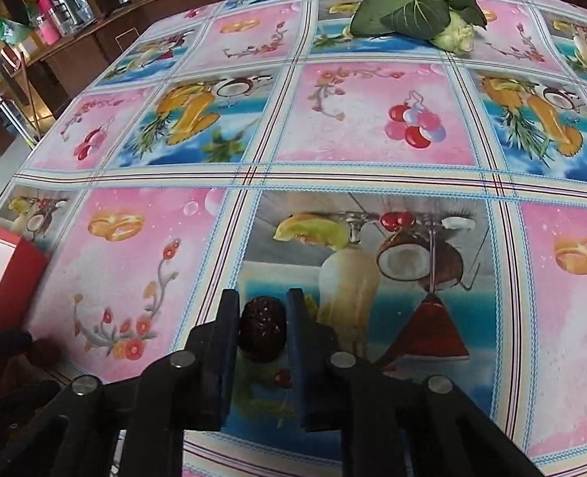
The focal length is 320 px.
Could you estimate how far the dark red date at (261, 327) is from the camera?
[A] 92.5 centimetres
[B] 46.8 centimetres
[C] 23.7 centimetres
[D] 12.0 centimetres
[D]
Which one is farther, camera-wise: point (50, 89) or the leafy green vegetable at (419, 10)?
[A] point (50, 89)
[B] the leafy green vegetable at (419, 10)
[A]
